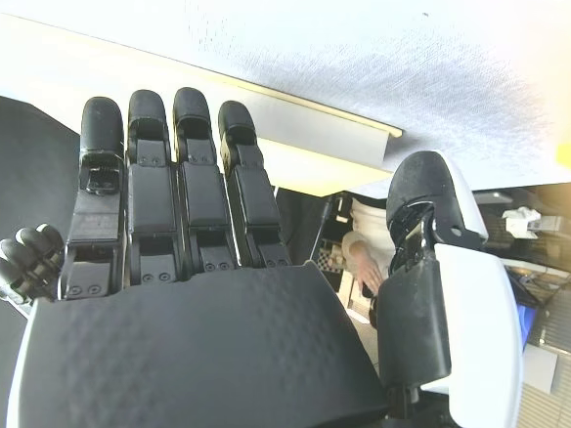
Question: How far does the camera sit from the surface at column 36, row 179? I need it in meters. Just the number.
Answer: 0.458

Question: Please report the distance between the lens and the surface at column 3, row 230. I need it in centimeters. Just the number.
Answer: 42.7

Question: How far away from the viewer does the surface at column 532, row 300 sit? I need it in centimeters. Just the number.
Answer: 152.6

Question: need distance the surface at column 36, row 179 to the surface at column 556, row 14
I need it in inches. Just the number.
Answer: 23.2

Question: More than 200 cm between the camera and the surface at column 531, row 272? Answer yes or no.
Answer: no

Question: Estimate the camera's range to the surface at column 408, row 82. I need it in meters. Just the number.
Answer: 0.152

